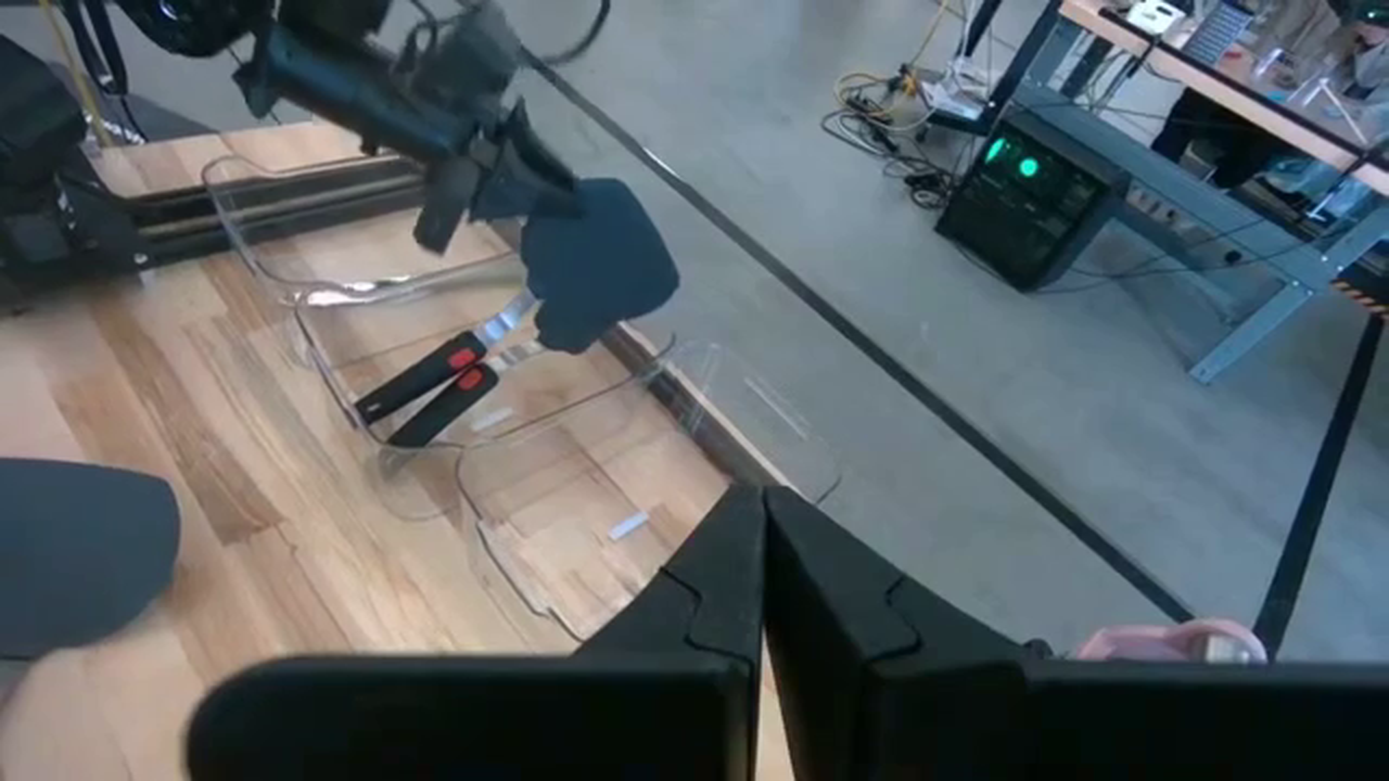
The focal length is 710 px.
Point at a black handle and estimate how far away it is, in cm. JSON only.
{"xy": [461, 350], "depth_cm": 56.8}
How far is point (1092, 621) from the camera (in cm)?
177.7
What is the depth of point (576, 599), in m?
0.526
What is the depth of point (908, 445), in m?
2.015
